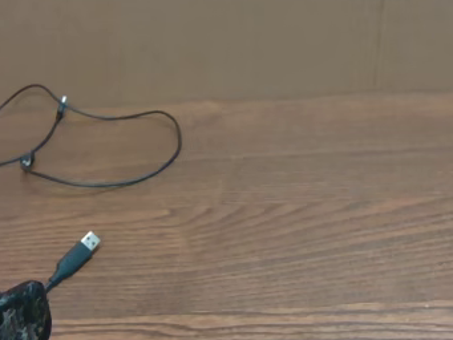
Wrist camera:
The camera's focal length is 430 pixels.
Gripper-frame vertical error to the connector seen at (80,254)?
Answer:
down: 14.9 cm
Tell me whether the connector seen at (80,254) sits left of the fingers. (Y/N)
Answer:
Y
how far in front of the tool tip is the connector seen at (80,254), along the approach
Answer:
20.2 cm
